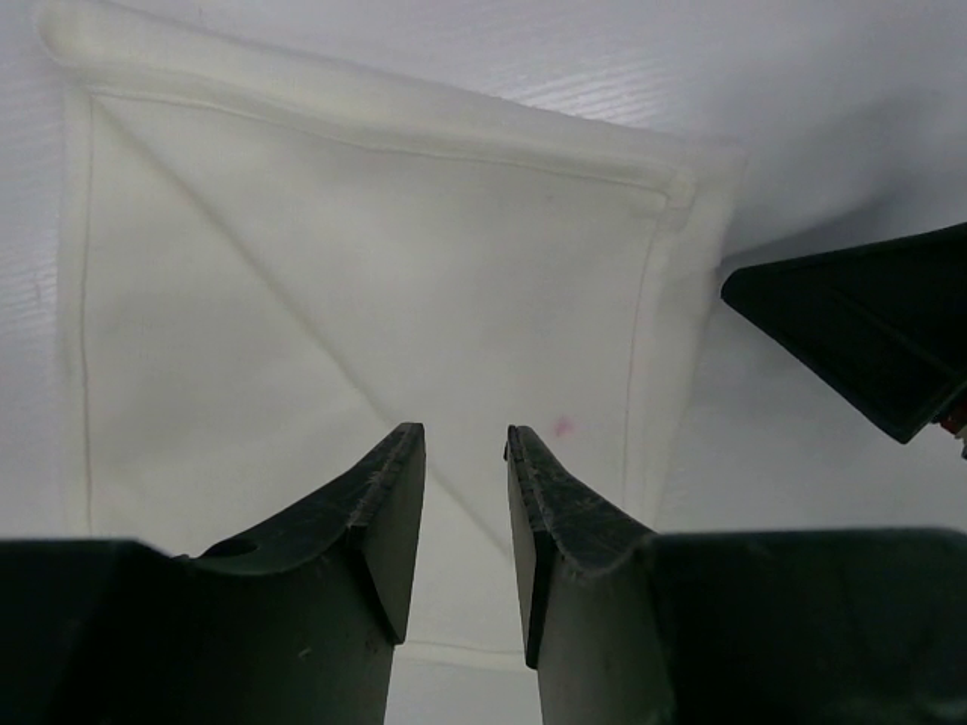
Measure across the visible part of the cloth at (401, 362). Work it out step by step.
Actual size ≈ 25.3 cm
Edge pixels: (57, 283), (677, 426)
Apparent size = √((677 - 57)² + (426 - 283)²) = 636 px
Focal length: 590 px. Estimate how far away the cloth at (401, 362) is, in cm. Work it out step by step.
Distance = focal length · actual size / apparent size = 590 · 25.3 / 636 = 23.5 cm
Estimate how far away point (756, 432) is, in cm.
27.5
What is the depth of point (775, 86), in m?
0.240
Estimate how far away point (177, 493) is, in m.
0.234
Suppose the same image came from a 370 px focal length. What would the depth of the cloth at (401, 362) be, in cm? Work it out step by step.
Distance = focal length · actual size / apparent size = 370 · 25.3 / 636 = 14.7 cm
